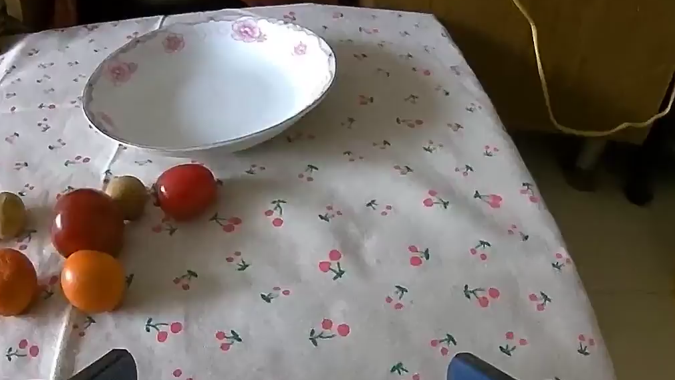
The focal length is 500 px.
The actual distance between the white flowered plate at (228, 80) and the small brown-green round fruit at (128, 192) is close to 14.4 cm.
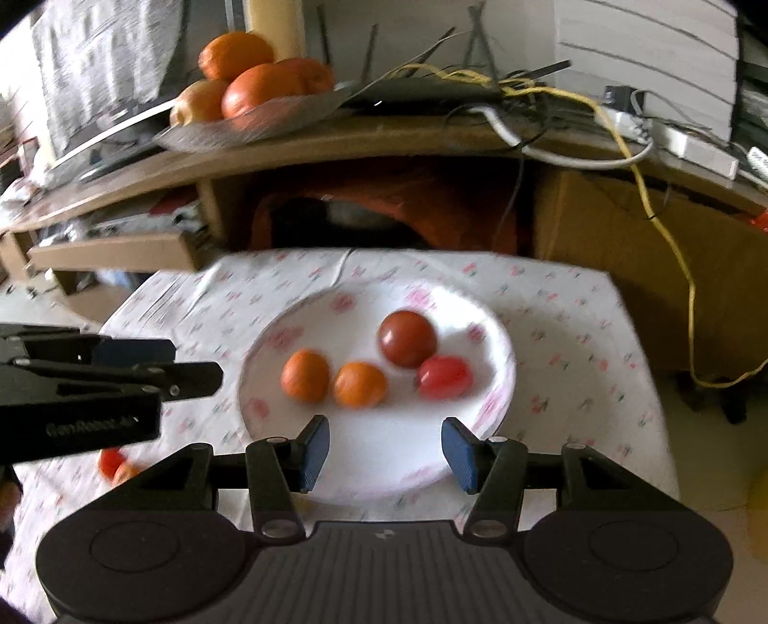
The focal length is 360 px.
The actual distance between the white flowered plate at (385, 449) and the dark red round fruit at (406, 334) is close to 7.6 cm.
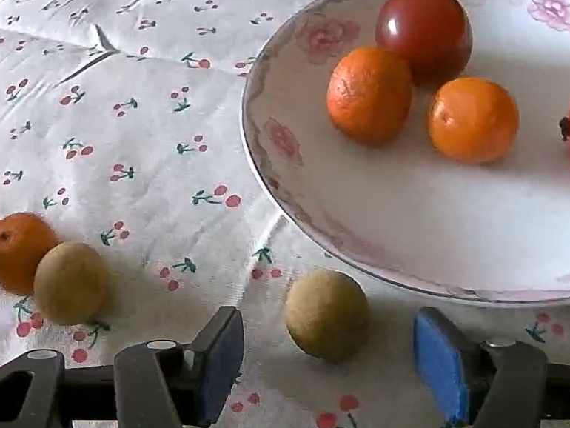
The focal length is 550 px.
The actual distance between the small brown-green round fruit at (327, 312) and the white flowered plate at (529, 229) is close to 7.8 cm.
